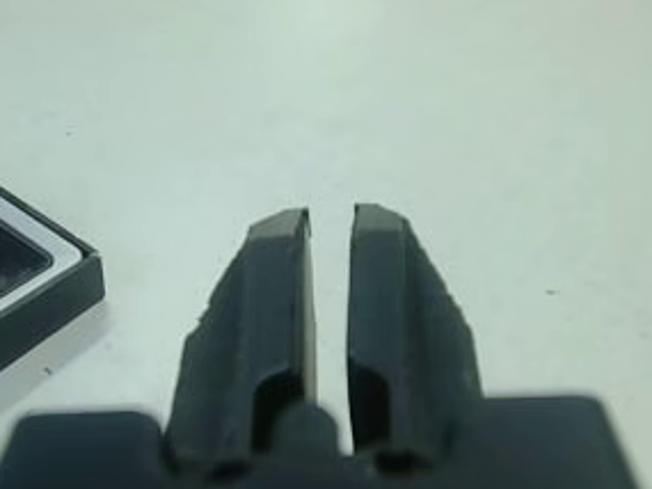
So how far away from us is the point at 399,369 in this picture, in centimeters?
about 7.6 centimeters
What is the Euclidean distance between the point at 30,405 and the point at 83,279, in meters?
about 0.043 meters
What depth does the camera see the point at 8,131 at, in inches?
about 12.0 inches
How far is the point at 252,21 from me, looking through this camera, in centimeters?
about 41.8 centimeters
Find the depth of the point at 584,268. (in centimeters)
about 28.9 centimeters
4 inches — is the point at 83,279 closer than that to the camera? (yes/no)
no
